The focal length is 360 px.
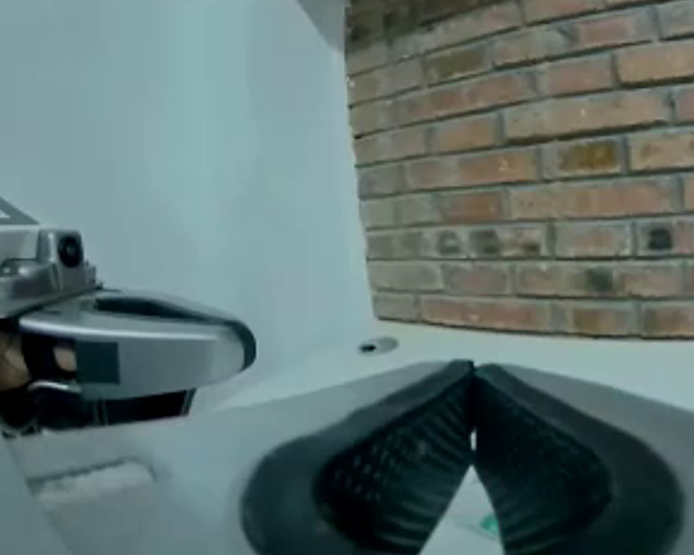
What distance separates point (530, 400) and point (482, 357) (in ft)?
1.541

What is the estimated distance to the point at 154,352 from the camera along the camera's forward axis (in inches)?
6.45

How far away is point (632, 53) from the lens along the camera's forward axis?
0.308m

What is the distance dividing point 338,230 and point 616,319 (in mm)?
496

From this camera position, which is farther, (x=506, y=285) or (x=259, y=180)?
(x=259, y=180)

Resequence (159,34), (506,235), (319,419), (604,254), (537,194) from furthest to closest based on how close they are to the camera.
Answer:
(159,34), (506,235), (537,194), (604,254), (319,419)

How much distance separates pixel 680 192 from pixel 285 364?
0.653 meters

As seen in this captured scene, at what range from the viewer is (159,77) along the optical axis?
56.9cm

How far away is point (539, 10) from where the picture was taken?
374 millimetres

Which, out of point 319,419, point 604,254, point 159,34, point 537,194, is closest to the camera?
point 319,419

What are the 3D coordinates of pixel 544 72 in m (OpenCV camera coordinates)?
(0.268, -0.286, 0.401)

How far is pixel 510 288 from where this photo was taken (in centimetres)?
53.1

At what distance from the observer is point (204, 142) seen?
606 millimetres

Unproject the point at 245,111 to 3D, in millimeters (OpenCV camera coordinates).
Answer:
(-173, -253, 553)

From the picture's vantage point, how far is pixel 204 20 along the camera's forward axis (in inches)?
23.23

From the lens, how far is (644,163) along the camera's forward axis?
0.344m

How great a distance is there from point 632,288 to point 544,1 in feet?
1.467

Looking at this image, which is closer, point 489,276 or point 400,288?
point 489,276

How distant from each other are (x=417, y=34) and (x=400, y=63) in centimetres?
5.9

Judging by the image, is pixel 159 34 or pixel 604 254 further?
pixel 159 34

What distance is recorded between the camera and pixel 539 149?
43.9 cm

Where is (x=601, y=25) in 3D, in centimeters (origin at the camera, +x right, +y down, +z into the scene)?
(32.7, -33.5, 32.3)

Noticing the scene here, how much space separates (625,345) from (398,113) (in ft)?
1.742
